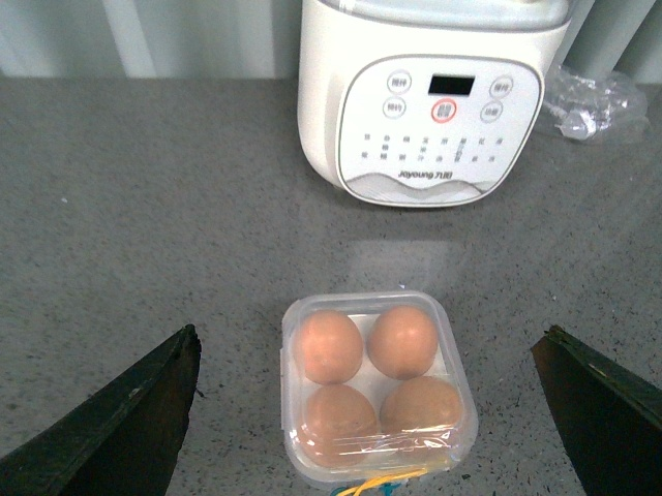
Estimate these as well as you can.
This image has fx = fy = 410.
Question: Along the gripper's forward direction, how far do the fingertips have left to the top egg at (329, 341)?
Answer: Something like 3.9 inches.

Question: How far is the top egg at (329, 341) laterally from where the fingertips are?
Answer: 0.4 inches to the left or so.

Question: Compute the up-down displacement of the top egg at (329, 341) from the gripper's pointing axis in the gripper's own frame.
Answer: That's 3.5 inches down, gripper frame.

